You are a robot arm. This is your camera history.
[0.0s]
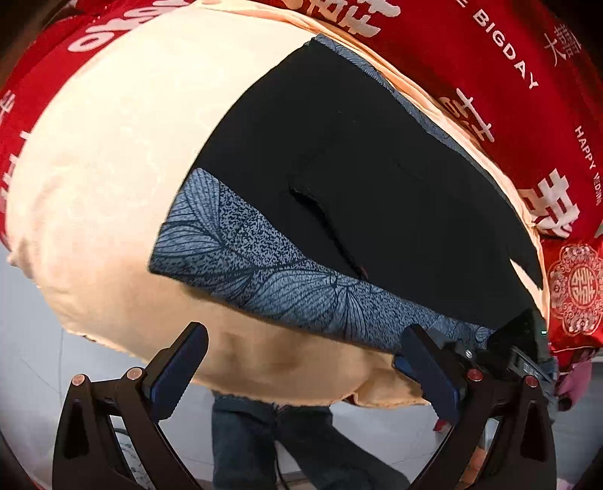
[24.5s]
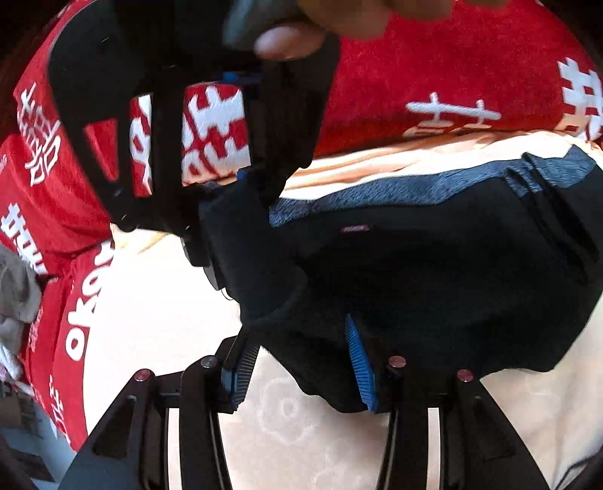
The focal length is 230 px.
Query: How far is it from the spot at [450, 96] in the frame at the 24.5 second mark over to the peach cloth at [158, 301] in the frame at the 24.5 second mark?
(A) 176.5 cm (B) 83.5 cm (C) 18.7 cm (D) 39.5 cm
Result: D
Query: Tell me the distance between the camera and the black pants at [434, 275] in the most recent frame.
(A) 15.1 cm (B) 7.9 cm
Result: A
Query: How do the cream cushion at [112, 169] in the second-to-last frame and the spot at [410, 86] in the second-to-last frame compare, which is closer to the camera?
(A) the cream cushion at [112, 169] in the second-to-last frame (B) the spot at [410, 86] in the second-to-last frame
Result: A
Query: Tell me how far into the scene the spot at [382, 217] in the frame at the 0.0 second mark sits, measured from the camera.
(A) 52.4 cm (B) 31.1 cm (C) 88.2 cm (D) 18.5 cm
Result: D
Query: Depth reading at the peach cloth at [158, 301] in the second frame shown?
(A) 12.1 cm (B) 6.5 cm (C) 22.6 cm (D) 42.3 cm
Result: C
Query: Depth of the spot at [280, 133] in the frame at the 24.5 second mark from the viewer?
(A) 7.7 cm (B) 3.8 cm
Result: A
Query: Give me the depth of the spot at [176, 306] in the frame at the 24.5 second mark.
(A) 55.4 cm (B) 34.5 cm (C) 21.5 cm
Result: C
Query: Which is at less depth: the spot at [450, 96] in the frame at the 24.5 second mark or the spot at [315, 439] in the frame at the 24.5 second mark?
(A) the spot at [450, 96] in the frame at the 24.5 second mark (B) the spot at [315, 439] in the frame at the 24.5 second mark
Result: B
